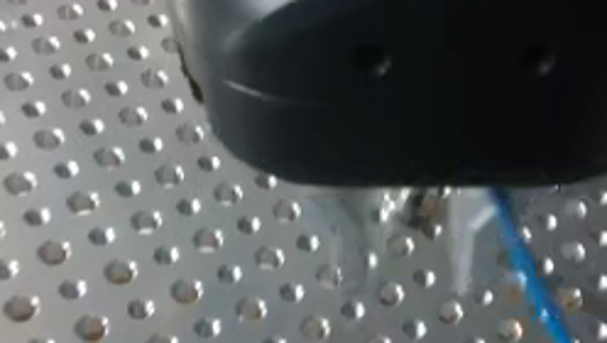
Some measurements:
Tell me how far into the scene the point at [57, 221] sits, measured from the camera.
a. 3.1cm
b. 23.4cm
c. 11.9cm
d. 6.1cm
b.
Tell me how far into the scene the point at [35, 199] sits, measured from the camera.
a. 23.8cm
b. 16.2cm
a.
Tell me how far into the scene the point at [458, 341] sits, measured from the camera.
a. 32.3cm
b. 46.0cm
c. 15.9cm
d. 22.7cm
d.
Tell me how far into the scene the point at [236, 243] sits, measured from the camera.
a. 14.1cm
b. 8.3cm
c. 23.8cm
c.
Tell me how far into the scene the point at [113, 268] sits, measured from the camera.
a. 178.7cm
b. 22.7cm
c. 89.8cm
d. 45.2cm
b.
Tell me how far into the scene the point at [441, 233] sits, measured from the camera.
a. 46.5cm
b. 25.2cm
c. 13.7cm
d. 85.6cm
b.
